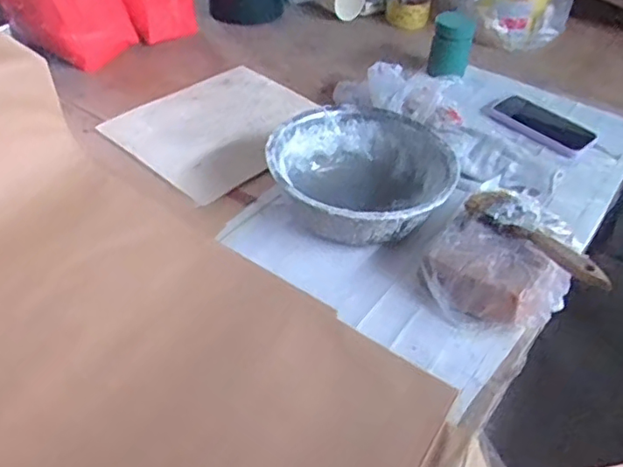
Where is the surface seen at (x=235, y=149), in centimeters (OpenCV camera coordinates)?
(-10.3, -11.5, 82.4)

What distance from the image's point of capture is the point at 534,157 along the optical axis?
83.0 centimetres

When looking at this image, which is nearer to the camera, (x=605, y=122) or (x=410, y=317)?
(x=410, y=317)

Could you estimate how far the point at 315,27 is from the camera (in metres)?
1.237

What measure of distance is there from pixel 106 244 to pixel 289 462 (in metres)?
0.284

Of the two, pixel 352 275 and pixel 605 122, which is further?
pixel 605 122

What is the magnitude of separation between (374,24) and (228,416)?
91.1 centimetres

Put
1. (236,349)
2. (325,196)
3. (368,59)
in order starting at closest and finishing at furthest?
(236,349)
(325,196)
(368,59)

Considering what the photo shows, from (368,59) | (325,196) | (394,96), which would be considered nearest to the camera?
(325,196)

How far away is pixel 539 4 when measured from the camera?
3.438 feet

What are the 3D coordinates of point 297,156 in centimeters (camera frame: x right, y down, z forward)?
(-1.8, -9.9, 77.0)

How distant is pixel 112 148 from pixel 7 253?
11.33 inches

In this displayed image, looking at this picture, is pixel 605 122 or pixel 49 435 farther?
pixel 605 122

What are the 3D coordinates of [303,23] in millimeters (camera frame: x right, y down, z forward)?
(-17, -438, 1255)

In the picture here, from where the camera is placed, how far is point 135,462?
0.459m

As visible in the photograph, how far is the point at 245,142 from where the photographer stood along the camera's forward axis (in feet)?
2.734

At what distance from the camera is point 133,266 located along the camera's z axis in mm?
602

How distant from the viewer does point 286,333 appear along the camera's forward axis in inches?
22.48

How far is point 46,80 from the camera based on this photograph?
2.063 feet

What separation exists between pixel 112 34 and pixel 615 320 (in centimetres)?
95.5

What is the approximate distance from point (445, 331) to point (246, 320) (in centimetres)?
20.4

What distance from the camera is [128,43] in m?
1.021

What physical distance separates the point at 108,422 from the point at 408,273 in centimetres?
33.4
